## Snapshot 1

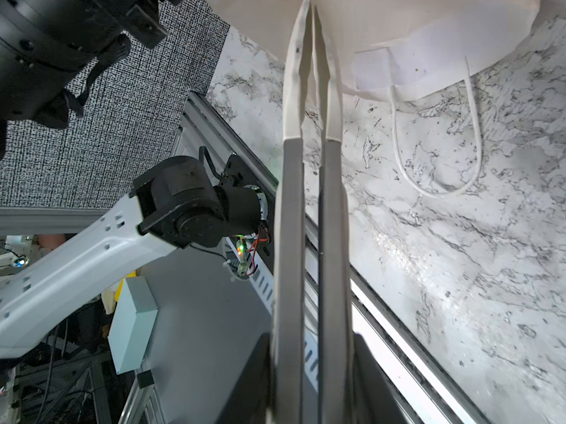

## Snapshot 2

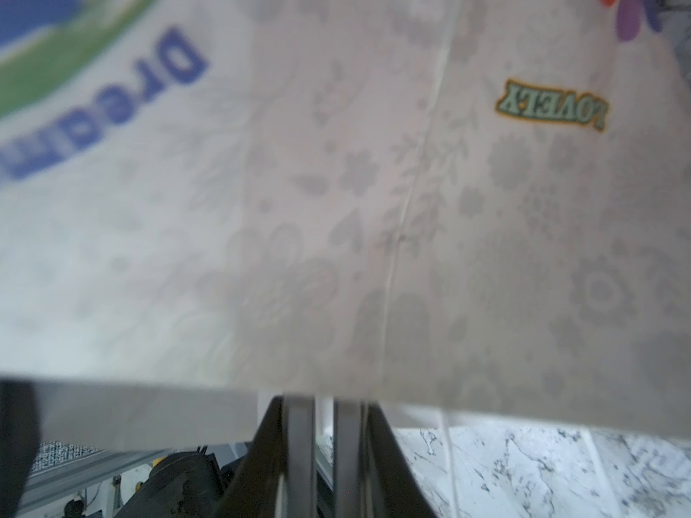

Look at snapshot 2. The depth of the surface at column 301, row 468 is 66 mm.
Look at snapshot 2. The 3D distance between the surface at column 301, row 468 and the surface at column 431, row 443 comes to 180 mm.
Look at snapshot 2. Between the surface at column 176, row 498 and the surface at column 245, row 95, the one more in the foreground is the surface at column 245, row 95.
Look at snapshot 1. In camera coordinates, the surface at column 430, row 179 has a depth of 248 mm.
